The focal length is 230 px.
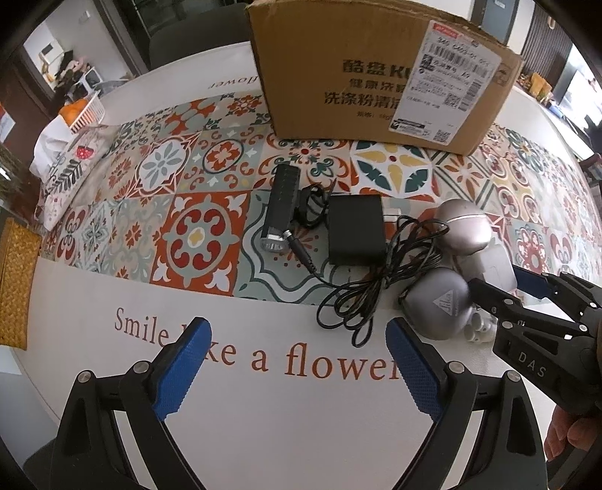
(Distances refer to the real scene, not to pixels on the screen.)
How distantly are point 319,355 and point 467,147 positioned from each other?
0.264m

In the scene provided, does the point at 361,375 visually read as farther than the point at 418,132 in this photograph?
No

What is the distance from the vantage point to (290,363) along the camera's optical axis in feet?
0.528

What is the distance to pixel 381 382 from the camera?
0.149 m

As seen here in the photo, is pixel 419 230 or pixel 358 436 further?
pixel 419 230

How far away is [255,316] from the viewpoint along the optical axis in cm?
17.5

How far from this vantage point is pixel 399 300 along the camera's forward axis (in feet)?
0.530

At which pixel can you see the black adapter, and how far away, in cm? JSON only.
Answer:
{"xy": [356, 230], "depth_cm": 15.9}

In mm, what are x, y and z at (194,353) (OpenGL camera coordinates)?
(-47, -44, -91)

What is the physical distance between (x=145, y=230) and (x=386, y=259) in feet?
0.782

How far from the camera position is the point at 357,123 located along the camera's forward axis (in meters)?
0.193

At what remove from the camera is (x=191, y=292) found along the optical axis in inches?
7.30

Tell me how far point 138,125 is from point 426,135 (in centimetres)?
44.7

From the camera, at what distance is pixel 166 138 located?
25.9 cm

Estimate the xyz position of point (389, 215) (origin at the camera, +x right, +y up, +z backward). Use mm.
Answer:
(80, 36, -190)

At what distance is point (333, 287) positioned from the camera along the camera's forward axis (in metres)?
0.167

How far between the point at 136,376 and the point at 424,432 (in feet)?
0.669

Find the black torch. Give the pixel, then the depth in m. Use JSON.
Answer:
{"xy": [282, 207], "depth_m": 0.171}
